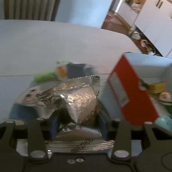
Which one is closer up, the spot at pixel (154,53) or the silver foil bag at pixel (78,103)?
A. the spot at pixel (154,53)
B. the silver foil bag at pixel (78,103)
B

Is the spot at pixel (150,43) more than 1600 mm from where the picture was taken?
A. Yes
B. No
A

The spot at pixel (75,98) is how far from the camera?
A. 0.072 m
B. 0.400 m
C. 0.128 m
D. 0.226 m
C

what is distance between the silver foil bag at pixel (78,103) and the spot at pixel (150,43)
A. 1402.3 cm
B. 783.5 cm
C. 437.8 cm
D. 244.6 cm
D

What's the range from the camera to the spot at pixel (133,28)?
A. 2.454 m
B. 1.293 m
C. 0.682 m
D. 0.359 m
A

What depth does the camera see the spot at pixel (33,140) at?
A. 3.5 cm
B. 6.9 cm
B

